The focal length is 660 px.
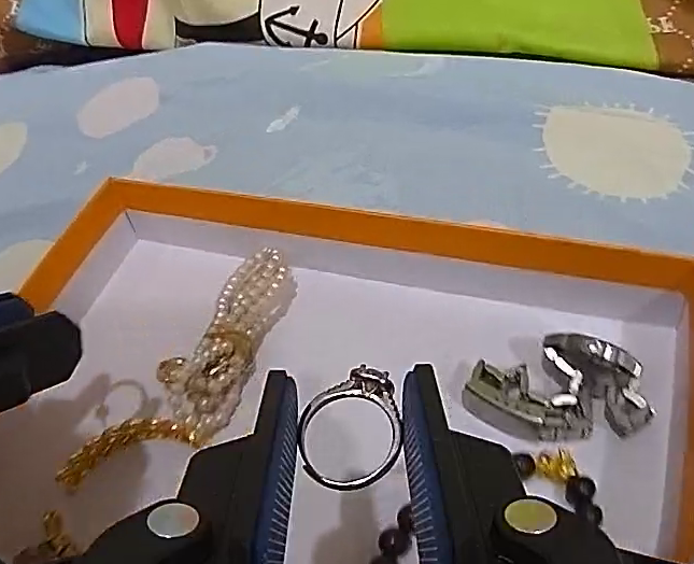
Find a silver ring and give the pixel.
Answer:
[348,442]

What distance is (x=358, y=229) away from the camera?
21.1 centimetres

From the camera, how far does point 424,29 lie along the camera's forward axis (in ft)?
1.13

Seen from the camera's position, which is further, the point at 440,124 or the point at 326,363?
the point at 440,124

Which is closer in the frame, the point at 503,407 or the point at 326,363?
the point at 503,407

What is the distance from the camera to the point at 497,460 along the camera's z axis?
97 mm

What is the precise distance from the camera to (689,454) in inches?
5.75

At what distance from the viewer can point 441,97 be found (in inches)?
11.31

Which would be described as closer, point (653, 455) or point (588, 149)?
point (653, 455)

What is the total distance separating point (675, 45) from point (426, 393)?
0.30 meters

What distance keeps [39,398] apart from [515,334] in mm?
159

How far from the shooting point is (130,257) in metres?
0.25

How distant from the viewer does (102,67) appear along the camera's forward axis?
358 millimetres

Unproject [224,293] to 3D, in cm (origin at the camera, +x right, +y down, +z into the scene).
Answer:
(-4.1, 0.4, 22.3)

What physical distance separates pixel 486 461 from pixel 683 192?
0.18 m

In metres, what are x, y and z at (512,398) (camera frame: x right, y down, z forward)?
(0.045, 0.033, 0.178)

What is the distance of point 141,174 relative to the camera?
284 millimetres

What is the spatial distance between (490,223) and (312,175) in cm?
7.5
